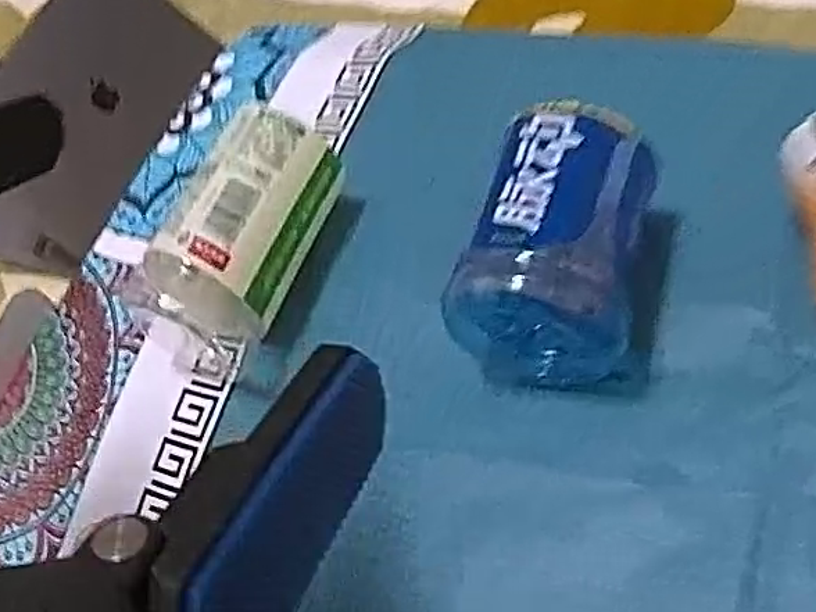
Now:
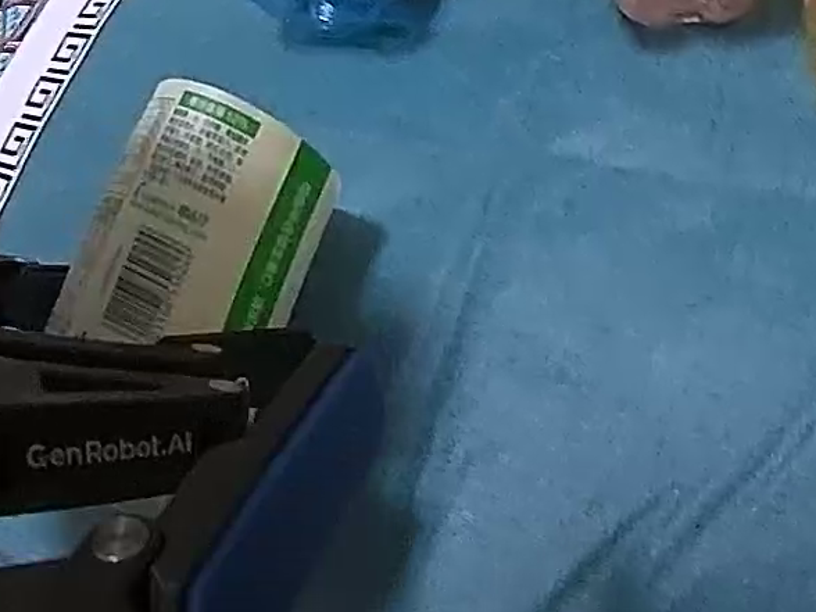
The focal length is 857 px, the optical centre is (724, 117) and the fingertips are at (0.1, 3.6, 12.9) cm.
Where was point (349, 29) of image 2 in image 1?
[571, 376]
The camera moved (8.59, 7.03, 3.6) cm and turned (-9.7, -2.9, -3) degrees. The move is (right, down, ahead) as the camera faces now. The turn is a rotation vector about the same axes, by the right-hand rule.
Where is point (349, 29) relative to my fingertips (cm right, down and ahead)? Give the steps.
Match in image 1: (571, 376)
Lens distortion: too large to triangulate
Depth ≈ 27.2 cm
Right of the camera ≈ -12.9 cm
Down from the camera ≈ -3.0 cm
From the fingertips = (right, down, depth) - fingertips = (-12.9, -3.0, 27.2) - (0.1, 3.6, 12.9) = (-13.0, -6.6, 14.3) cm
Would the fingertips close on that exact spot? no
